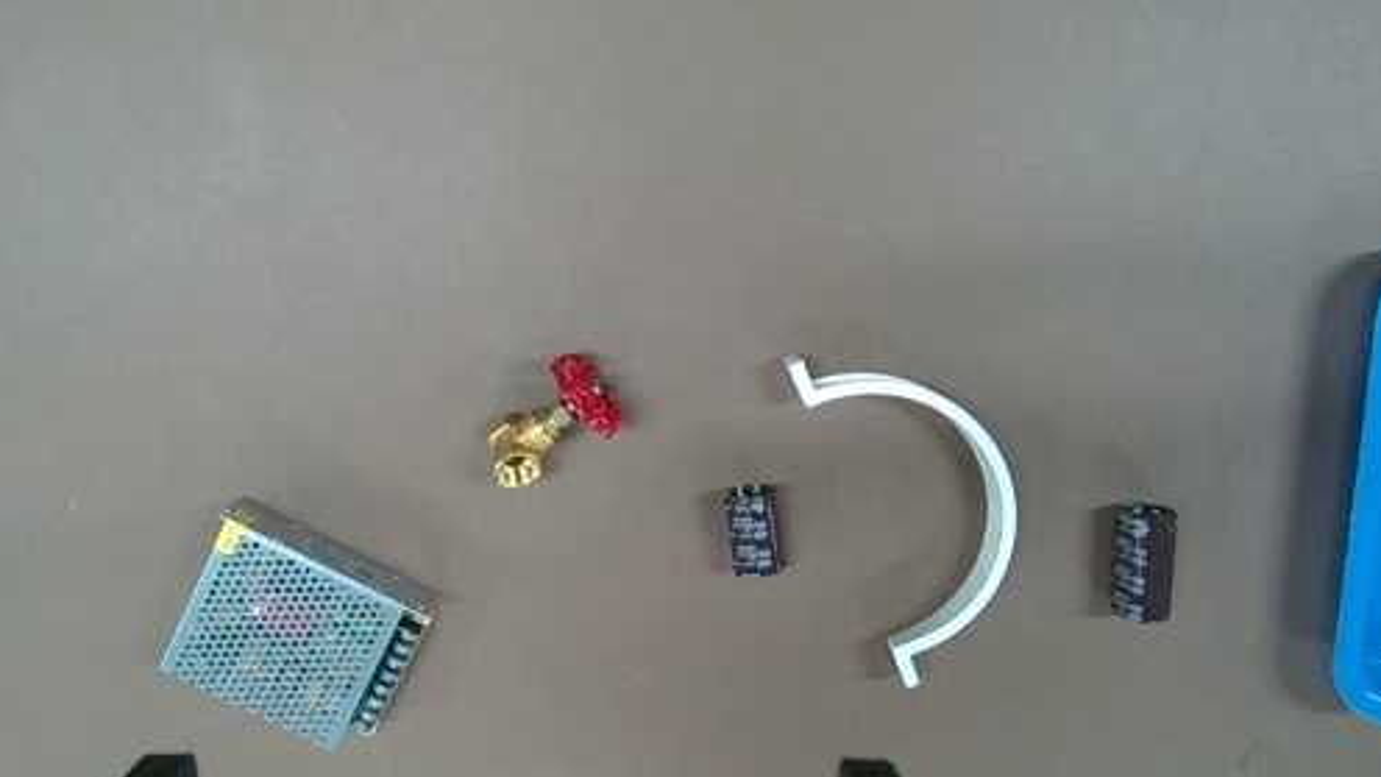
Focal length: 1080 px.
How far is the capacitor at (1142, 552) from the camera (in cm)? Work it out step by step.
Physical size ≈ 6.5 cm
Endpoints: (1137, 622), (1147, 505)
Size in pixels = √((1147 - 1137)² + (622 - 505)²) = 117 px
Depth = focal length · physical size / size in pixels = 1080 · 6.5 / 117 = 60.0 cm
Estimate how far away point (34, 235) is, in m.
0.600
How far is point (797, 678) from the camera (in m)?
0.631
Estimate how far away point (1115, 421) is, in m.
0.601
